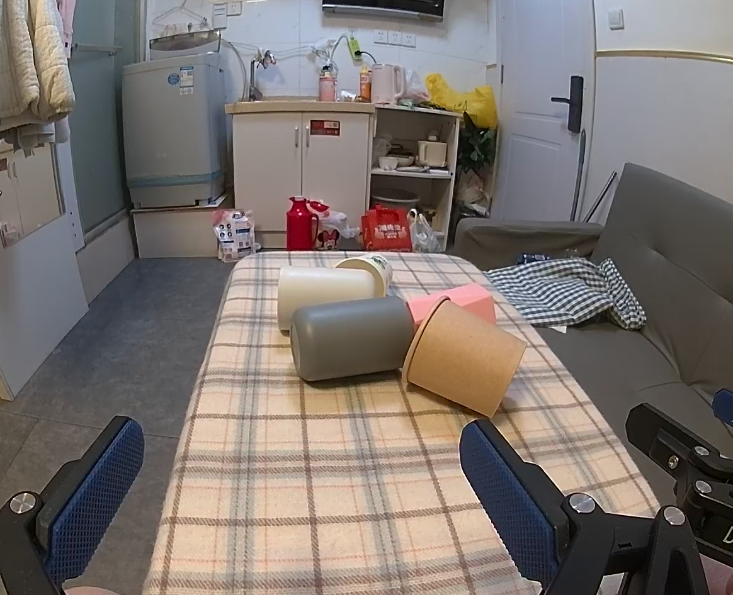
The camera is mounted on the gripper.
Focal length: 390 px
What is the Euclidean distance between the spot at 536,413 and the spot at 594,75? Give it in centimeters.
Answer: It comes to 154.1 cm.
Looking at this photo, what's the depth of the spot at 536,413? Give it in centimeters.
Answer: 33.7 cm.
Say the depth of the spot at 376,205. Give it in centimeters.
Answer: It's roughly 191.7 cm from the lens.
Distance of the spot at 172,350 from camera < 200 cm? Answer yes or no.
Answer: Yes.
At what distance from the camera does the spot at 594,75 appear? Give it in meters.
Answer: 1.188 m, roughly.
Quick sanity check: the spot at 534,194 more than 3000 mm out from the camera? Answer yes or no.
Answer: No.
